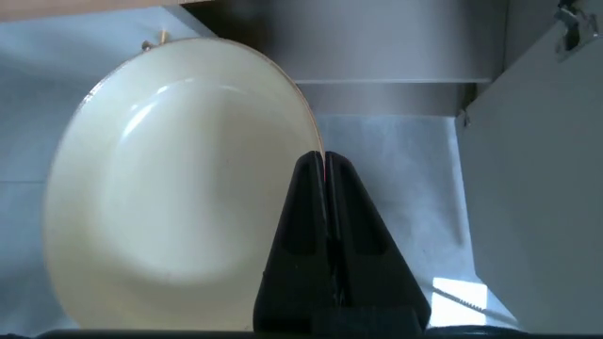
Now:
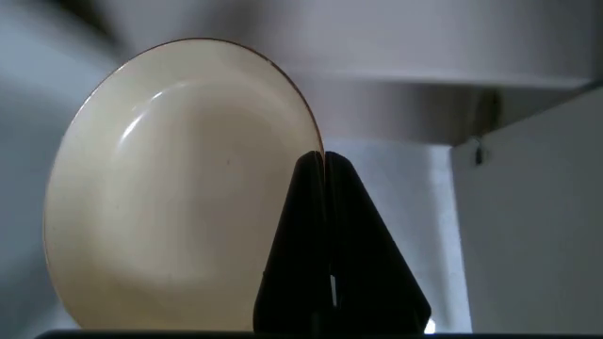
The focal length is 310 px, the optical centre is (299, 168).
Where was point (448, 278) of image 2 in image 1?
[458, 214]
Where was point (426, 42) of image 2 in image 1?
[414, 59]
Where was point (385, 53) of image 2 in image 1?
[390, 67]
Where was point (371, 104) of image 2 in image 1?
[397, 88]
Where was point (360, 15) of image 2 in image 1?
[375, 46]
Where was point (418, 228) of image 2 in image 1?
[436, 178]
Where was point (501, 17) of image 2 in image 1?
[458, 42]
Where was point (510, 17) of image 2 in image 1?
[463, 42]
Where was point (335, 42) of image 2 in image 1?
[362, 63]
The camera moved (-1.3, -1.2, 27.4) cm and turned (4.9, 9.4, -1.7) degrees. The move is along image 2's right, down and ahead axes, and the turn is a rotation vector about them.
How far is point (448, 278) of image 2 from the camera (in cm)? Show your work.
In image 1: (458, 214)
Lens distortion: small
Without the rotation = (458, 214) rotated by (-4.9, -9.4, 1.7) degrees = (399, 241)
Shift in x = 399 - 448 = -49 px
Pixels from centre = 399 - 299 = 100 px
Depth = (focal length × move right - pixels from centre × move ahead) / shift = (310 × (-1.3) - 100 × 27.4) / (-49) = (-403 - 2740) / (-49) = -3143 / (-49) = 64.1 cm
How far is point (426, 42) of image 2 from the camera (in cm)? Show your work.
In image 1: (414, 59)
Lens distortion: small
Without the rotation = (414, 59) rotated by (-4.9, -9.4, 1.7) degrees = (359, 95)
Shift in x = 359 - 426 = -67 px
Pixels from centre = 359 - 299 = 60 px
Depth = (focal length × move right - pixels from centre × move ahead) / shift = (310 × (-1.3) - 60 × 27.4) / (-67) = (-403 - 1644) / (-67) = -2047 / (-67) = 30.6 cm
